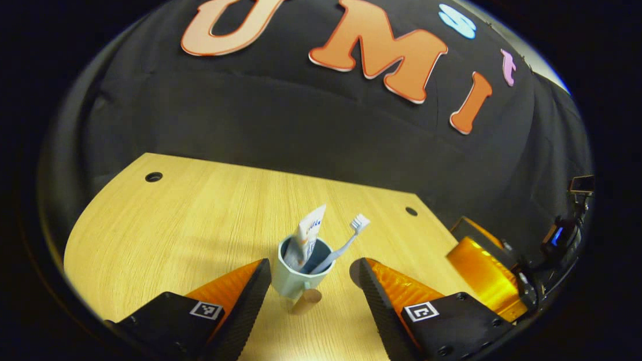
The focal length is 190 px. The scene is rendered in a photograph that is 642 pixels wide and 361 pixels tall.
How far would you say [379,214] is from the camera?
51.8 cm

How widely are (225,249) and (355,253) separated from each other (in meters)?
0.25

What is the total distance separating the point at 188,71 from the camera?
1.122 feet

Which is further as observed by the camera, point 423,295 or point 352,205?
point 352,205

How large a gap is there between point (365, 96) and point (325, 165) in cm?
28.0

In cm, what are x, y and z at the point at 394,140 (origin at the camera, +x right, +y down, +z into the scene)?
(25.0, -15.8, 58.6)

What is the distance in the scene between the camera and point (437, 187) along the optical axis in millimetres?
686

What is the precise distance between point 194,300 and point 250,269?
0.196 ft

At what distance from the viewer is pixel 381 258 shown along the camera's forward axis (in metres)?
0.35

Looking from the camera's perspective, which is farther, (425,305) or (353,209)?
(353,209)

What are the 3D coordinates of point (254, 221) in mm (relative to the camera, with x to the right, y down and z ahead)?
(-143, 100, 368)

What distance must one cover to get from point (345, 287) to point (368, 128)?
497 millimetres

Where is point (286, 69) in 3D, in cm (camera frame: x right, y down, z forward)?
(-8.9, -34.2, 40.8)

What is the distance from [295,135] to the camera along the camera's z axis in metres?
0.53

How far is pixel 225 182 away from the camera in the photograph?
472mm

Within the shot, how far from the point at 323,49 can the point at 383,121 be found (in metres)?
0.31

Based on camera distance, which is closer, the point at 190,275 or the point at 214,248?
the point at 190,275

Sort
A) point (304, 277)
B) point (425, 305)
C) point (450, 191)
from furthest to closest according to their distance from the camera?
point (450, 191) → point (304, 277) → point (425, 305)

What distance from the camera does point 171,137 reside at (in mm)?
447

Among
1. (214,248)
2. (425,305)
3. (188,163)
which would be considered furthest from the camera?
(188,163)

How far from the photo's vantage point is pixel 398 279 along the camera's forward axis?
10.2cm

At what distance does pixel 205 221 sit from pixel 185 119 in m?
0.38

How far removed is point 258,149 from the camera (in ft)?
1.78
